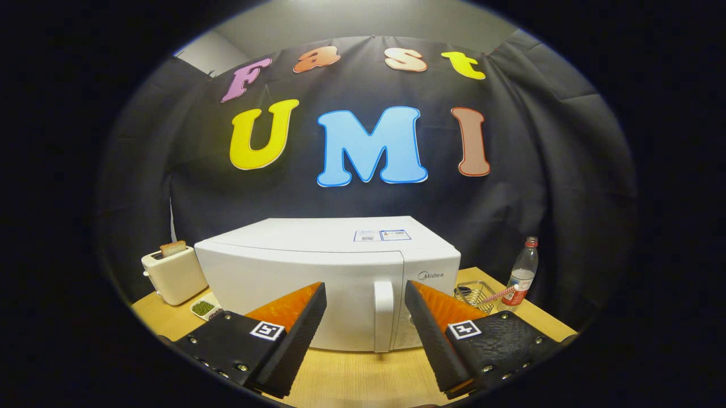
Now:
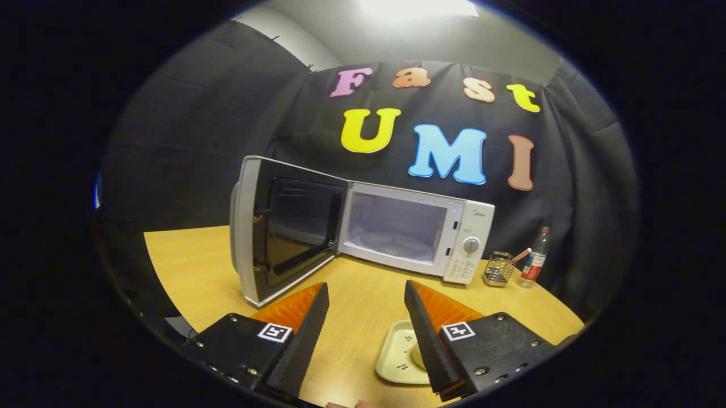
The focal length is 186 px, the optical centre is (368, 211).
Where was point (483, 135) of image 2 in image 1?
[415, 112]
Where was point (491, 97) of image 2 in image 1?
[422, 66]
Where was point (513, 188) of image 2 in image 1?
[465, 176]
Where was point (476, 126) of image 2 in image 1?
[405, 103]
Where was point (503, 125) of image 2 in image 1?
[442, 97]
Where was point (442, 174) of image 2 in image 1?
[365, 178]
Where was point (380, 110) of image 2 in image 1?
[273, 106]
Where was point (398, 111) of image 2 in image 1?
[295, 101]
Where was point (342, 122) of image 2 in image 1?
[231, 132]
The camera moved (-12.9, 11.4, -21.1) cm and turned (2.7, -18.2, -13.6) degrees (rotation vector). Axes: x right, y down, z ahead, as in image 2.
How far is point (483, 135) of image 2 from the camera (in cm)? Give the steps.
Match in image 1: (415, 112)
Lens distortion: too large to triangulate
Depth by eye ≈ 67.4 cm
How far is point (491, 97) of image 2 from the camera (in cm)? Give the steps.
Match in image 1: (422, 66)
Lens distortion: too large to triangulate
Depth by eye ≈ 65.3 cm
